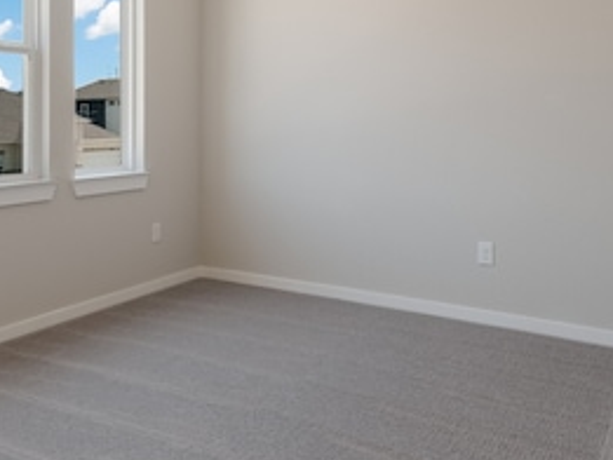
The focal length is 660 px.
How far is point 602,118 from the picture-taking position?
131 inches

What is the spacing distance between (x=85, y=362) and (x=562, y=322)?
2361 mm

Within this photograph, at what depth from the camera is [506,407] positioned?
9.09ft

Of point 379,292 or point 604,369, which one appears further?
point 379,292

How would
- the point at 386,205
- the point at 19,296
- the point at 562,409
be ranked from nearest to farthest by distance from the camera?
1. the point at 562,409
2. the point at 19,296
3. the point at 386,205

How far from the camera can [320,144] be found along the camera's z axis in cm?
413

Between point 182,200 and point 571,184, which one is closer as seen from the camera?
point 571,184

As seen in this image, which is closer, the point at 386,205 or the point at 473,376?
the point at 473,376

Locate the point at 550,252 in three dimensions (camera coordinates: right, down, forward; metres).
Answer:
(1.23, 0.08, 3.57)

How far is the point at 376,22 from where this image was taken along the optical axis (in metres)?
3.82

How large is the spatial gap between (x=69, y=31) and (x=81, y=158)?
0.74m

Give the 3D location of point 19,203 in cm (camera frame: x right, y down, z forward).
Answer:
(-148, -14, 327)

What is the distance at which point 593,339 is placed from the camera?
139 inches

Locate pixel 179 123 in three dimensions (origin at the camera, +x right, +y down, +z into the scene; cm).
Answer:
(-87, -74, 437)

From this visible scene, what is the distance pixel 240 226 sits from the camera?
450cm

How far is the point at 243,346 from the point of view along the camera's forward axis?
3.32m

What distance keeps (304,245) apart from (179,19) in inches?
67.5

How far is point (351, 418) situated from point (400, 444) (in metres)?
0.23

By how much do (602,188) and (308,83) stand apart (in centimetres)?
175

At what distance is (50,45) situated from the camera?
10.8 feet

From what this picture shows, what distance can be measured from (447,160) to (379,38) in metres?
0.82

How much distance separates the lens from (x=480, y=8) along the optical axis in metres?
3.52

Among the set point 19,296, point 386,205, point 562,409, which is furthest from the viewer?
point 386,205
